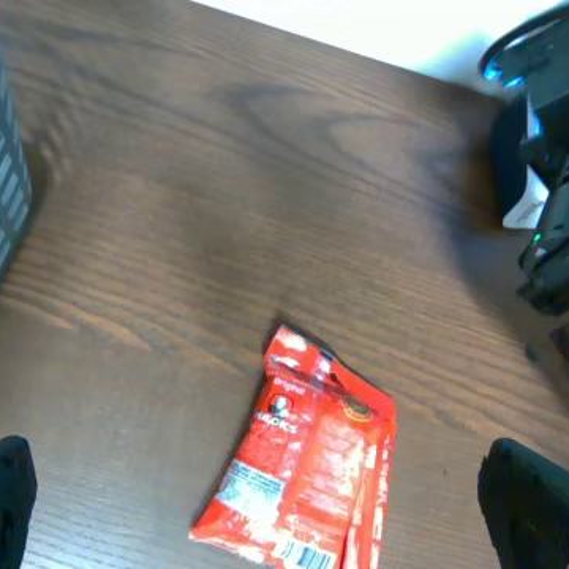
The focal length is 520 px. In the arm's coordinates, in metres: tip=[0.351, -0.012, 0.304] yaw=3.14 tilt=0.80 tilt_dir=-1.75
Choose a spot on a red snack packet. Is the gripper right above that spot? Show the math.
Red snack packet: pixel (297, 508)
Spot straight below the gripper: (175, 461)
Error right in the image: about 0.086 m
Error up in the image: about -0.031 m
Image right, in the arm's axes = (cos(yaw), sin(yaw)) = (cos(3.14), sin(3.14)) = (-1.000, 0.002)
Image up, in the arm's axes = (-sin(yaw), cos(yaw)) = (-0.002, -1.000)
Move = error right * image right + error up * image up = 0.086 * (-1.000, 0.002) + (-0.031) * (-0.002, -1.000) = (-0.086, 0.031) m
Goal = tip + move = (0.351, -0.012) + (-0.086, 0.031) = (0.265, 0.019) m
Length of the move = sqrt((-0.086)^2 + 0.031^2) = 0.091 m
Lined up (within 0.02 m)? 0.091 >= 0.02, so no
